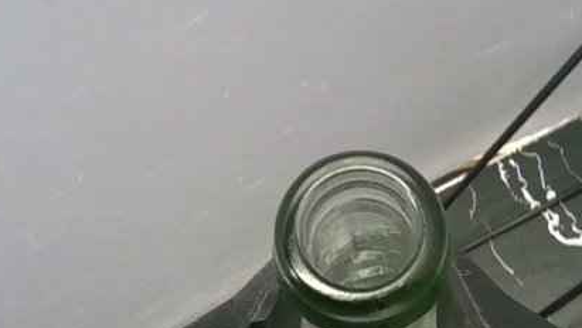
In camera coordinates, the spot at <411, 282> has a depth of 4.7 inches.
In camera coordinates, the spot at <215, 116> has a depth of 13.3 inches.
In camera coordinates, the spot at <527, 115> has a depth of 16.1 inches.
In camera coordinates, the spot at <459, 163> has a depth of 17.6 inches.
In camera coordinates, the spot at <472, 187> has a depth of 17.4 inches.
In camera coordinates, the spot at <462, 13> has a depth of 12.9 inches.
